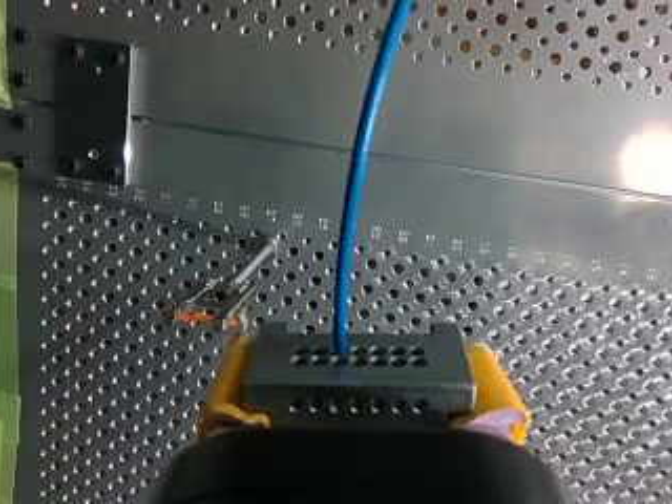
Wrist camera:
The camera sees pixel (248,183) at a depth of 469 millimetres.
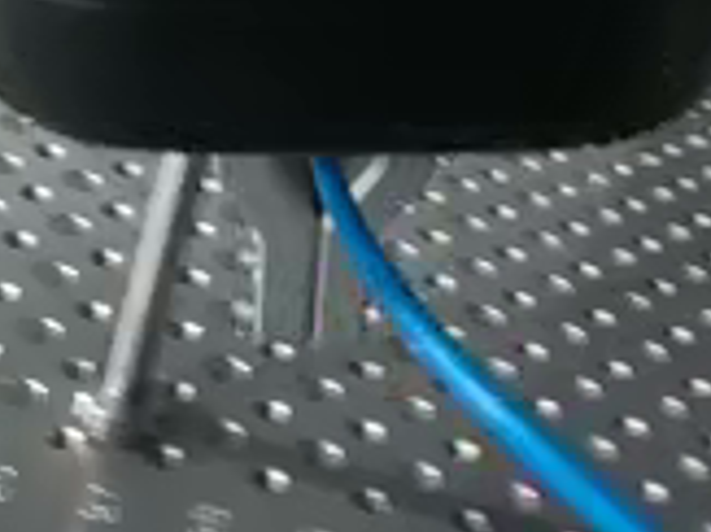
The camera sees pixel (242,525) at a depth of 240 millimetres.
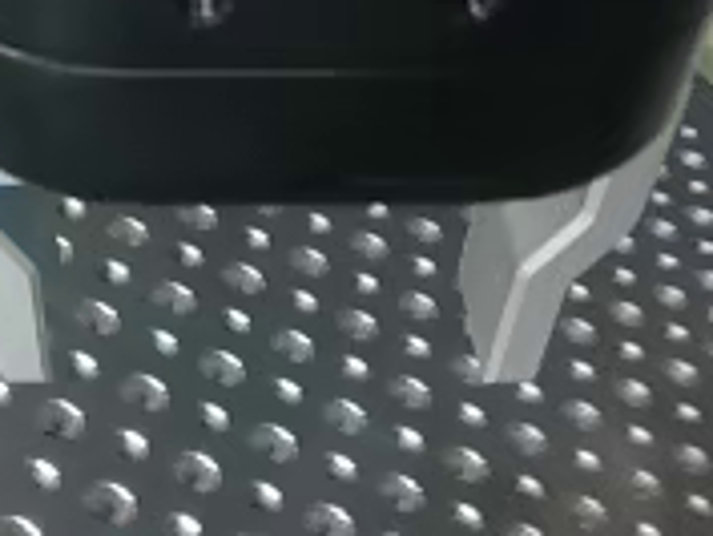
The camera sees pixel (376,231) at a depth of 307 millimetres.
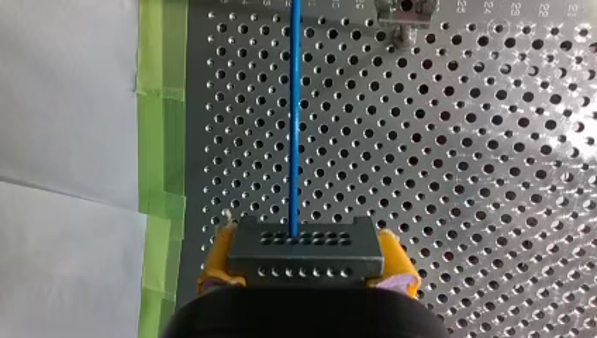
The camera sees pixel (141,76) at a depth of 408 millimetres.
